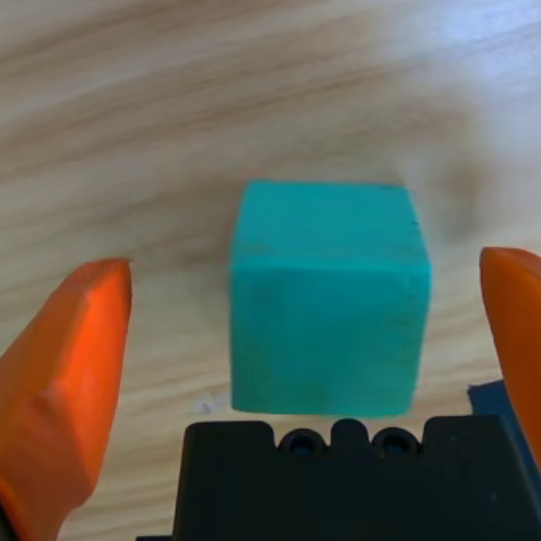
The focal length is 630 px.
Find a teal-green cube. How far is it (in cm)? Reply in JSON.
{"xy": [331, 272], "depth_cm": 12.2}
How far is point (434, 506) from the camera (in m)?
0.07
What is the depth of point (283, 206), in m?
0.14
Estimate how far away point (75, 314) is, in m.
0.11
